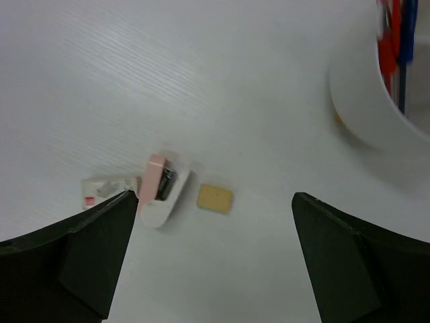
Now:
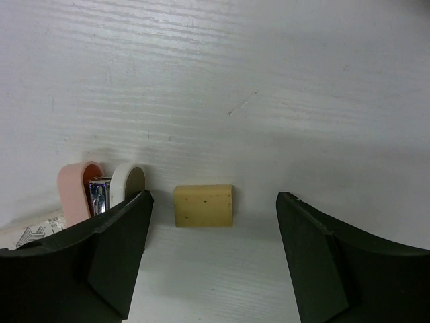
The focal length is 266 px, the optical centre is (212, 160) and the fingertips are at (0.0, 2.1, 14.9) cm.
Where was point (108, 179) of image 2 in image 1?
[171, 172]
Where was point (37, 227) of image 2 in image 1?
[115, 182]
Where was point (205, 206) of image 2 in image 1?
[216, 197]
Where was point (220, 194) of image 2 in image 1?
[226, 193]
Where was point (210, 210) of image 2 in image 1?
[218, 201]
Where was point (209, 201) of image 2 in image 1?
[219, 195]
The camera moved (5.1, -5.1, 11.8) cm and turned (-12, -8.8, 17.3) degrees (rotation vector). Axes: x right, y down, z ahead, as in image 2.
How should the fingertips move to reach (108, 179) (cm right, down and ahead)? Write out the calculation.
Same point in image 1: (171, 172)
Lens distortion: small
With the camera's turn undone = (171, 172) rotated by (12, 8.8, -17.3) degrees = (209, 122)
Parallax in x = 209 - 108 = 101 px
Pixels from centre = 209 - 212 = -3 px
Depth = (focal length * move right - pixels from centre * move ahead) / parallax = (266 * 5.1 - (-3) * 11.8) / 101 = (1356.6 - (-35.4)) / 101 = 1392 / 101 = 13.8 cm
Right of the camera = (x - centre x) * depth / focal length = (108 - 212) * 13.8 / 266 = -5.4 cm
Down from the camera = (y - centre y) * depth / focal length = (179 - 160) * 13.8 / 266 = 1.0 cm
Offset = (right, down, depth) - fingertips = (-5.4, 1.0, 13.8) - (0.0, 2.1, 14.9) = (-5.4, -1.1, -1.1) cm
Is that point where the fingertips would close? no
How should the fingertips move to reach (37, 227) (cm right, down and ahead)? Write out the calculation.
Same point in image 1: (115, 182)
Lens distortion: small
With the camera's turn undone = (115, 182) rotated by (12, 8.8, -17.3) degrees = (161, 148)
Parallax in x = 161 - 37 = 124 px
Pixels from centre = 161 - 212 = -51 px
Depth = (focal length * move right - pixels from centre * move ahead) / parallax = (266 * 5.1 - (-51) * 11.8) / 124 = (1356.6 - (-601.8)) / 124 = 1958.4 / 124 = 15.8 cm
Right of the camera ≈ -10.6 cm
Down from the camera ≈ 4.1 cm
Offset = (right, down, depth) - fingertips = (-10.6, 4.1, 15.8) - (0.0, 2.1, 14.9) = (-10.6, 2.0, 0.9) cm
Is that point where the fingertips would close? no
